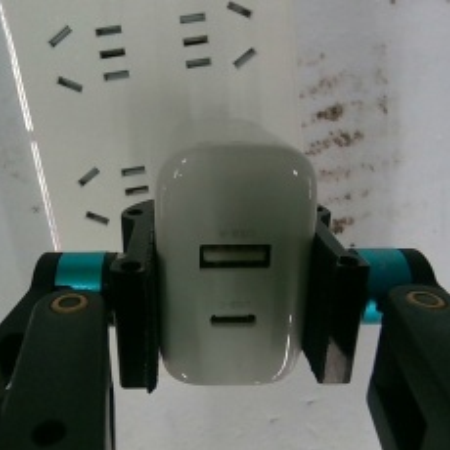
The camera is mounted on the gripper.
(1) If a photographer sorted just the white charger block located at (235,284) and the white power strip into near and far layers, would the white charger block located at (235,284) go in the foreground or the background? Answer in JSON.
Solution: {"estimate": "the foreground"}
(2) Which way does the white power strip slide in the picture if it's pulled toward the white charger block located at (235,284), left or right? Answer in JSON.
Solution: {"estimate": "right"}
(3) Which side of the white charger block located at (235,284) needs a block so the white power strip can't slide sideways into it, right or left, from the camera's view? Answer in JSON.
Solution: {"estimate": "left"}
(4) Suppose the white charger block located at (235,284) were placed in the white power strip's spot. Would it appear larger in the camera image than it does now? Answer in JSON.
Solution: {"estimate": "no"}
